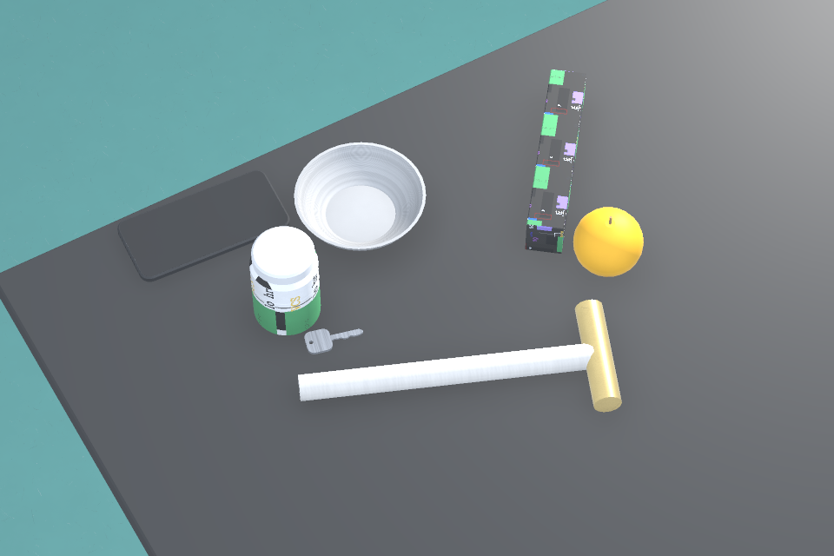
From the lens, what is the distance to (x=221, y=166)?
3734 mm

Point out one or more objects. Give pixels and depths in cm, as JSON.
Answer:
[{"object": "box", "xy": [555, 162], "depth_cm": 258.5}, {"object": "key", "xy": [326, 340], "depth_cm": 251.6}]

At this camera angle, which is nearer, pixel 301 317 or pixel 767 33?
pixel 301 317

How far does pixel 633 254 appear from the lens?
252.4 cm

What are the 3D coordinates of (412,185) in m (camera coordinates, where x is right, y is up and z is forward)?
(-0.005, 0.091, 2.593)

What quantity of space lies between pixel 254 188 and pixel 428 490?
0.38 meters

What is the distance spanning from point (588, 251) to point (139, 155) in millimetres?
1355

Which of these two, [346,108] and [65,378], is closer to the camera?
[65,378]

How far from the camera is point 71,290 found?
100.50 inches

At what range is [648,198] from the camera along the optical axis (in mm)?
2613

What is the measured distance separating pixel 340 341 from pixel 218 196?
0.677ft

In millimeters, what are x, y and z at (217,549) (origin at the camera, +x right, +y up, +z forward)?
(-182, -247, 2393)

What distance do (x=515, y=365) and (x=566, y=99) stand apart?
1.009ft

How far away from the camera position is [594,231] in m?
2.52

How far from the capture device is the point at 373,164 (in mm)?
2614

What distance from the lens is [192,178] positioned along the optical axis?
3.72 meters

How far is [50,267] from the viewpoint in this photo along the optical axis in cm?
256.8
